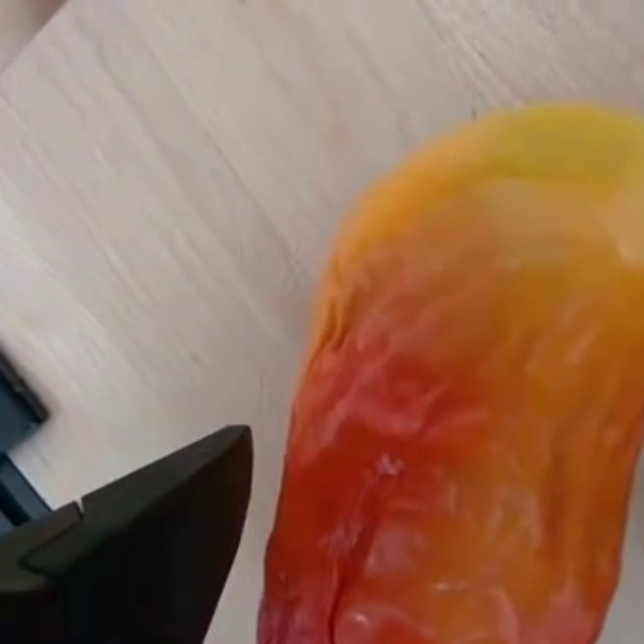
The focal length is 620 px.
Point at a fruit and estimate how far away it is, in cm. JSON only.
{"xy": [493, 398], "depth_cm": 7.9}
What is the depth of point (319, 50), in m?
0.113
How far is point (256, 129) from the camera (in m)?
0.119
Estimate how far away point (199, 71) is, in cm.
11.8
